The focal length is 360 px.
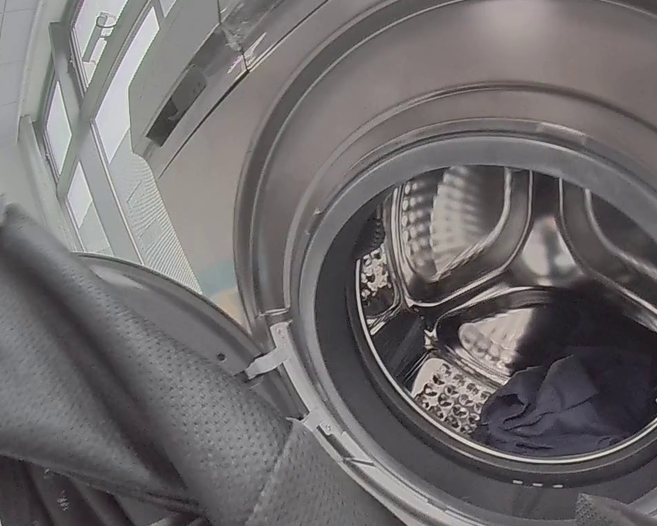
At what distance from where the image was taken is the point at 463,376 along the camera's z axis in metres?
0.523

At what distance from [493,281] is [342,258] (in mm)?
290

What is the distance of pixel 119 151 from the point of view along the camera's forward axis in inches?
84.24

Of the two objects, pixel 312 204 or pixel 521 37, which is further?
pixel 312 204

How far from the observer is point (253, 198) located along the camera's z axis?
0.289 m

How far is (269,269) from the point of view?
0.312 meters

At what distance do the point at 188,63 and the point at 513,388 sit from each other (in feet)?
1.514

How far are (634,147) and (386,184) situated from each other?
12.9 cm

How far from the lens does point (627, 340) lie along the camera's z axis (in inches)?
13.75

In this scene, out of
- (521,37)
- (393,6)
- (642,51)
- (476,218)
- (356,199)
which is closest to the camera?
(642,51)

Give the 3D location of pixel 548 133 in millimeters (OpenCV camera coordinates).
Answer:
(95, -62, 138)

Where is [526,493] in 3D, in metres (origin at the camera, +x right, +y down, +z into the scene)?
(0.173, 0.207, 0.245)

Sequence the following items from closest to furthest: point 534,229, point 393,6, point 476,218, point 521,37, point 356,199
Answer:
1. point 521,37
2. point 393,6
3. point 356,199
4. point 534,229
5. point 476,218

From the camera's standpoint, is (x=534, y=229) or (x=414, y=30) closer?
(x=414, y=30)

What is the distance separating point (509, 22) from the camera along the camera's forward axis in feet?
0.438

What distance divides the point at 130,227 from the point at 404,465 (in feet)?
8.326

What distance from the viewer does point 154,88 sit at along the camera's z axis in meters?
0.315

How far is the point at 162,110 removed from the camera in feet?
1.024

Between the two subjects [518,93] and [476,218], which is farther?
[476,218]

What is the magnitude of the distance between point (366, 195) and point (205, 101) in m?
0.164

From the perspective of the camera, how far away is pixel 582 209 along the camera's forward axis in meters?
0.353

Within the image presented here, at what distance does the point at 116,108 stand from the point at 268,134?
7.703 feet

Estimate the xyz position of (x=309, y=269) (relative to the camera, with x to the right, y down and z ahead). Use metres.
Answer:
(-0.014, 0.005, 0.271)
